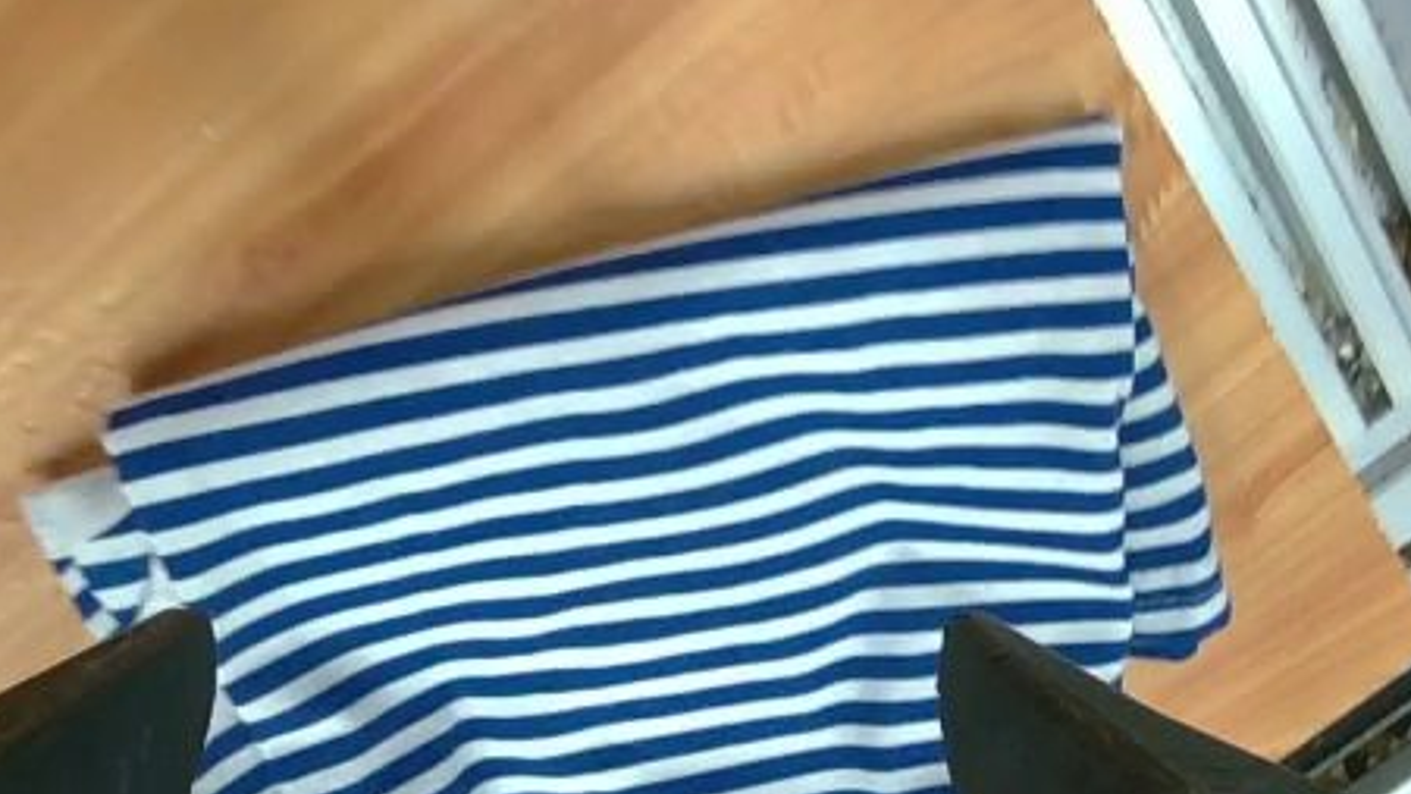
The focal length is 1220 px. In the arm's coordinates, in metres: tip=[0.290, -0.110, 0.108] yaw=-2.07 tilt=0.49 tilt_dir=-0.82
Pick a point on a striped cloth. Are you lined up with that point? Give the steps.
Striped cloth: at (581, 563)
Spot straight below the gripper: (516, 427)
Gap right in the picture ≈ 0.012 m
Gap up in the picture ≈ -0.029 m
Picture right, in the arm's axes = (cos(yaw), sin(yaw)) = (cos(-2.07), sin(-2.07)) = (-0.479, -0.878)
Picture up, in the arm's axes = (-sin(yaw), cos(yaw)) = (0.878, -0.479)
Move = gap right × picture right + gap up × picture up = 0.012 × (-0.479, -0.878) + (-0.029) × (0.878, -0.479) = (-0.031, 0.003) m
Goal = tip + move = (0.290, -0.110) + (-0.031, 0.003) = (0.259, -0.107) m
Length of the move = √((-0.031)² + 0.003²) = 0.031 m
Lined up (within 0.02 m)? 0.031 ≥ 0.02, so no
